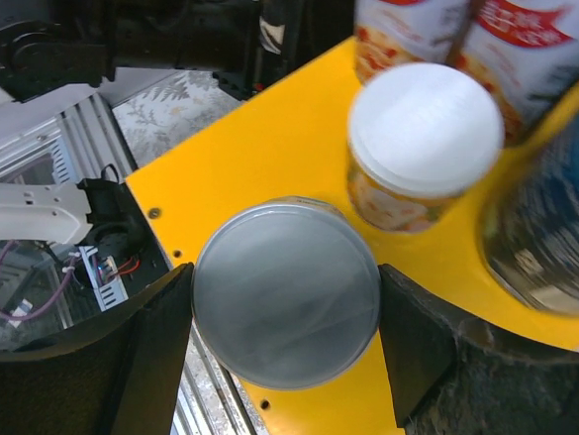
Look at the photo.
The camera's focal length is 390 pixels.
Looking at this photo, would you say point (503, 228) is nearer to the camera than point (361, 276)? Write 1 for yes and 0 for no.
Answer:
0
i need the depth for the round silver-topped can @ (284, 288)
Answer:
~12.8 cm
Depth of point (70, 120) from the viewer?
Answer:
~70.8 cm
Report the depth value at point (434, 342).
Answer:
~8.0 cm
Relative to the camera, is point (149, 295) farther off than point (19, 334)? Write 1 for yes and 0 for no.
Answer:
0
Please report the distance between the lens and point (571, 315).
Answer:
~19.3 cm
how far point (149, 295) from the round silver-topped can @ (284, 288)
Answer:
~4.4 cm
